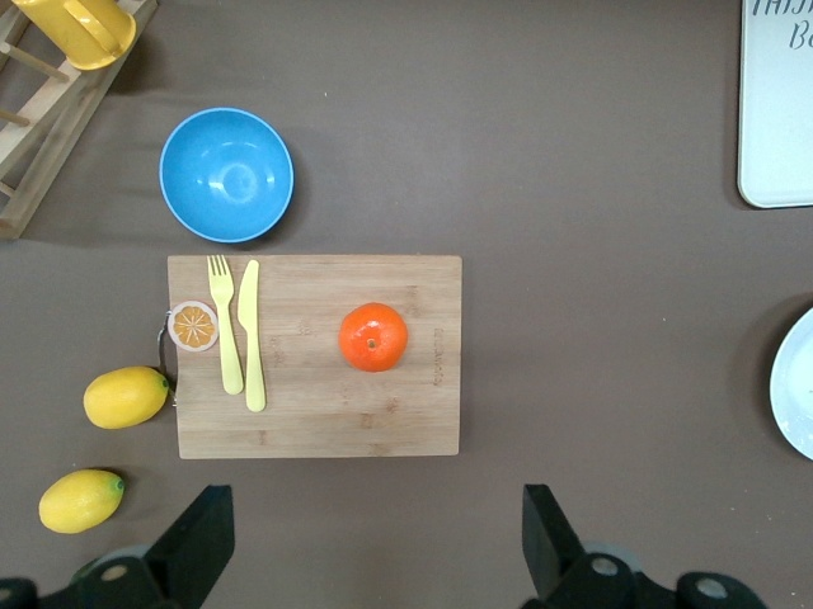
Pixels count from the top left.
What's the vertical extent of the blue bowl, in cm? 5.1 cm
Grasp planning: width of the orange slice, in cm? 5.6 cm
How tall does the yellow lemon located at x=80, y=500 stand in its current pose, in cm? 5.9 cm
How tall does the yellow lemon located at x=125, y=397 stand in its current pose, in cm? 5.2 cm
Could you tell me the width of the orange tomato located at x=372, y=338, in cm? 7.0 cm
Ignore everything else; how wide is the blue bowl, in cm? 13.2 cm
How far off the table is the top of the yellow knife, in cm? 1.8 cm
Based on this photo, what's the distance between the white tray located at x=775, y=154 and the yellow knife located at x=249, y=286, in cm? 63.3 cm
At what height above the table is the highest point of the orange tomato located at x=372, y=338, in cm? 7.2 cm
